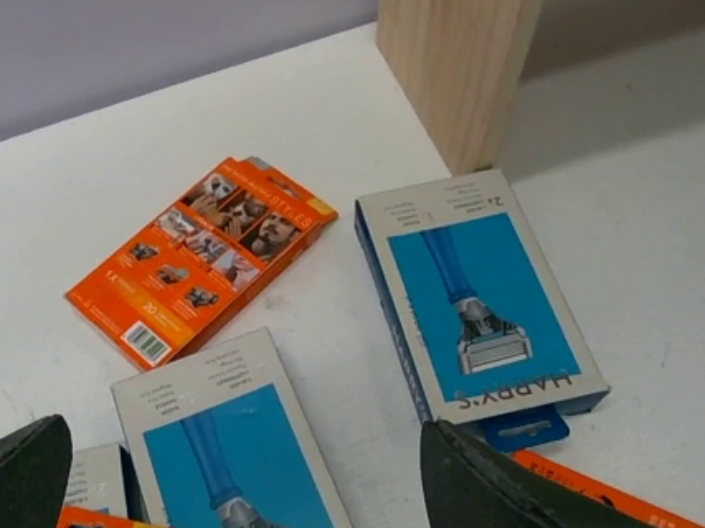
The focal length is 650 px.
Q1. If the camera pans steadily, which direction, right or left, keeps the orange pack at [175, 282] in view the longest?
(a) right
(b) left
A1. b

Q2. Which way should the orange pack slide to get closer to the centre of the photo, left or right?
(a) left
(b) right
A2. b

